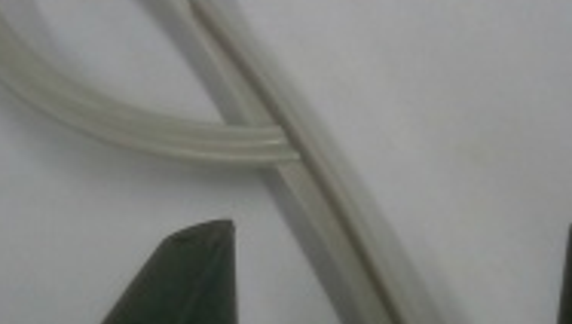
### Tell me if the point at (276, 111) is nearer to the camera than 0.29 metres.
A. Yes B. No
A.

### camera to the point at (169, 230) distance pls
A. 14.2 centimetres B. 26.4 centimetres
A.

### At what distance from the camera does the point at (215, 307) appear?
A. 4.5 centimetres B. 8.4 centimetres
B.

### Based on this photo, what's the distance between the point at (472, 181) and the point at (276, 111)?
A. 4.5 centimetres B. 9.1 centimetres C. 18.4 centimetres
A.

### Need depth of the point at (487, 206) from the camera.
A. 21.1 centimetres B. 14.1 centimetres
B.

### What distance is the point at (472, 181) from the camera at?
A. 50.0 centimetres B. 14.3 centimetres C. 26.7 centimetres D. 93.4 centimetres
B.

